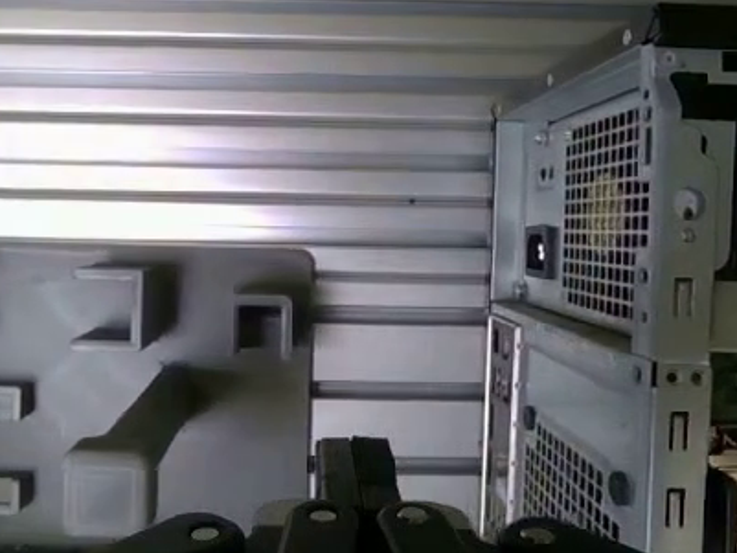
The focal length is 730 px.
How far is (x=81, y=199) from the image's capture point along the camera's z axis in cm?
36.0

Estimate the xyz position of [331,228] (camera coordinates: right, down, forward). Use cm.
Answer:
(-1.9, -2.5, 37.4)

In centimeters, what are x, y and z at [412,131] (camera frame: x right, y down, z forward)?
(2.2, -7.5, 37.5)

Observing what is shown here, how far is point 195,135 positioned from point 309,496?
0.197m

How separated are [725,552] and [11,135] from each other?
0.352 metres

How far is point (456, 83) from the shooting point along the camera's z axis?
0.375 metres

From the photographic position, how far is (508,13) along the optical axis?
1.228ft

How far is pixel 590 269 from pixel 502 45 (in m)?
0.143

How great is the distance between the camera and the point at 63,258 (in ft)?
1.163

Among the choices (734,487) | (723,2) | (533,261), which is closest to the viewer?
(734,487)

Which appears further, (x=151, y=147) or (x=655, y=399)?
(x=151, y=147)

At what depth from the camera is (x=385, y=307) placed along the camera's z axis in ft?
1.246

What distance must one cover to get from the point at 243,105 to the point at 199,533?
28.6cm

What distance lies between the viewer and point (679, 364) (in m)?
0.216

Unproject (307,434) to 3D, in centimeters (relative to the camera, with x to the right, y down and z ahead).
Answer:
(-3.2, 8.1, 37.6)

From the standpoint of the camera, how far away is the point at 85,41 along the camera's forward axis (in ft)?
1.163

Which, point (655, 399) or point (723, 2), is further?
point (723, 2)

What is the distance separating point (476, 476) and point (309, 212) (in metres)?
0.163

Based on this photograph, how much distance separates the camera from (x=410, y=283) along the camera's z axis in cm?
38.0

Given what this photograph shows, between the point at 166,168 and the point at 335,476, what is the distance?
0.839 ft

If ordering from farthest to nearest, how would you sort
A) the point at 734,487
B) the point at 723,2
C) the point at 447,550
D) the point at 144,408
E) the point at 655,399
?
the point at 723,2 → the point at 144,408 → the point at 734,487 → the point at 655,399 → the point at 447,550

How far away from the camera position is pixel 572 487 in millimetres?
270
